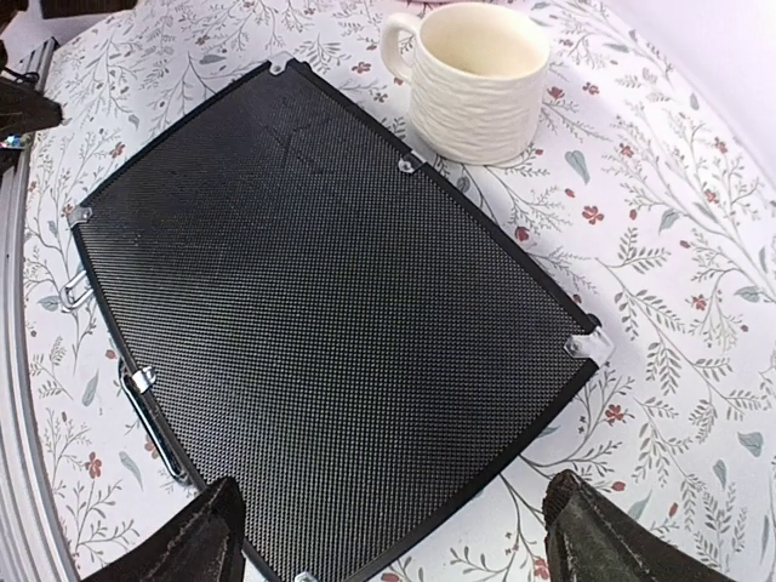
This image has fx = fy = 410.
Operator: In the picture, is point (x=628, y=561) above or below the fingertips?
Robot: Below.
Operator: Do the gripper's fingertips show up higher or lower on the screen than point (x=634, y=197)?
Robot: Lower.
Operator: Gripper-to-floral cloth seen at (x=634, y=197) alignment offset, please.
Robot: Right by 19.2 centimetres, up by 3.3 centimetres.
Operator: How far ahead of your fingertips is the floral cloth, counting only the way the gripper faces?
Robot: 22.2 centimetres.
